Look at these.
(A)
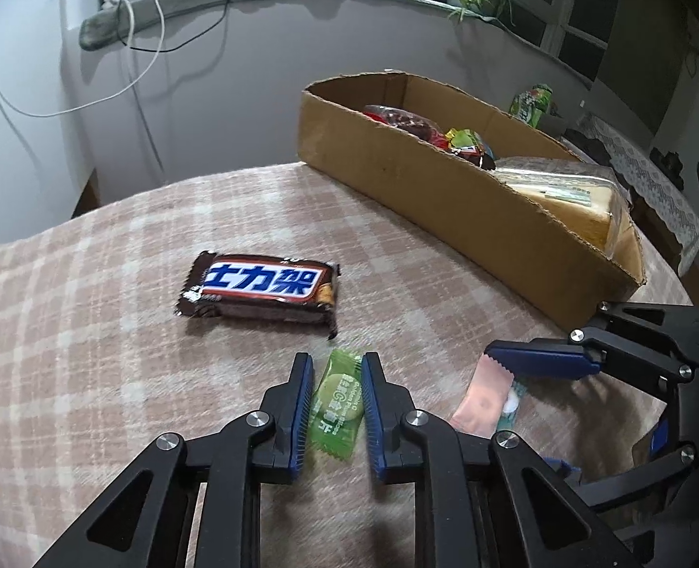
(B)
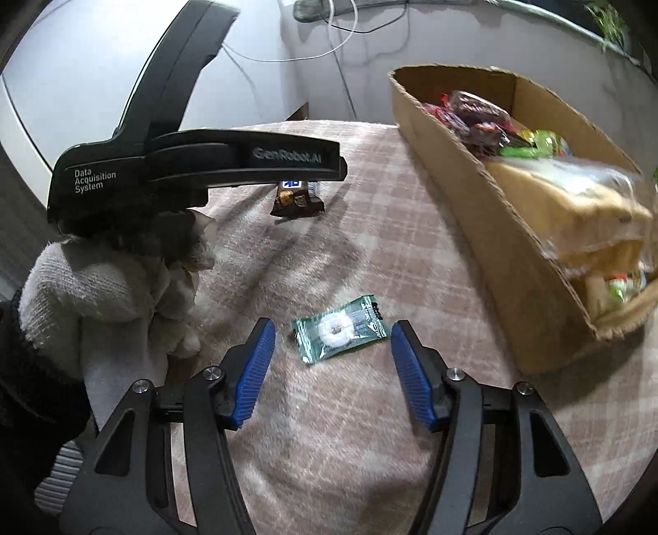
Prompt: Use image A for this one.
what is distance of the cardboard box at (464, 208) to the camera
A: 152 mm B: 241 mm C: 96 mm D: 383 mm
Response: A

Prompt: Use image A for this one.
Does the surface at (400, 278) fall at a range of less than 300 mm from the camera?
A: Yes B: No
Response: A

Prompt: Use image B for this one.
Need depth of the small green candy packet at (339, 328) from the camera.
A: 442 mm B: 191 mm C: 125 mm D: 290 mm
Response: C

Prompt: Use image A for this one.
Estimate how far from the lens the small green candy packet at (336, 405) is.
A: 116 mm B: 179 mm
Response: A

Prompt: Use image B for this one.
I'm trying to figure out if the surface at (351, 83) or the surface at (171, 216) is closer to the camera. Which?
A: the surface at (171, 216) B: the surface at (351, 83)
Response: A

